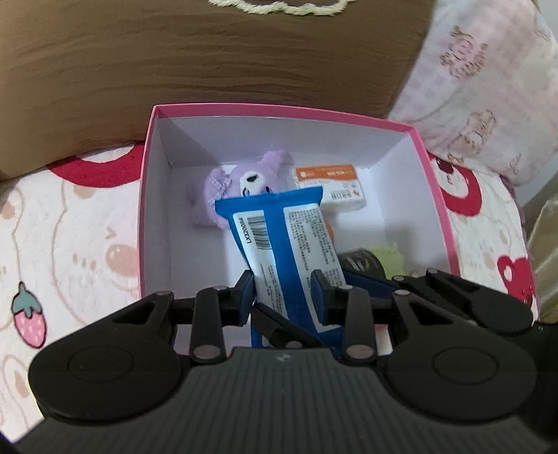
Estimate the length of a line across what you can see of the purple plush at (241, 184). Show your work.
Actual size ≈ 12.2 cm
Edges: (192, 216), (286, 156)
Size in the image = √((286 - 192)² + (216 - 156)²) = 112 px
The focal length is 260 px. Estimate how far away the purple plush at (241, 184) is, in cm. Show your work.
Distance = focal length · actual size / size in the image = 260 · 12.2 / 112 = 28.3 cm
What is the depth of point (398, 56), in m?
0.247
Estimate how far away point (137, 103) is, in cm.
22.4
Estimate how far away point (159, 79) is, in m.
0.213
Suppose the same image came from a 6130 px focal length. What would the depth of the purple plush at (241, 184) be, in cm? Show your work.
Distance = focal length · actual size / size in the image = 6130 · 12.2 / 112 = 667.7 cm
